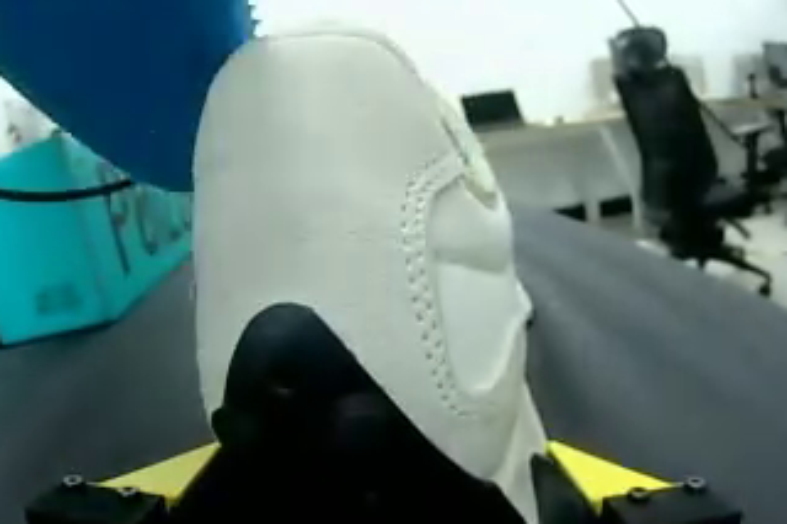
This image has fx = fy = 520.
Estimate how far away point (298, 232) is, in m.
0.08
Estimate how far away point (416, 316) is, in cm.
8.0
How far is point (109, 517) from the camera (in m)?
0.06
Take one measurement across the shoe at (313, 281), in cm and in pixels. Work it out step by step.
True size ≈ 6.0 cm
Opposite edges: (198, 285), (515, 276)
Apparent size = √((515 - 198)² + (285 - 276)²) = 317 px
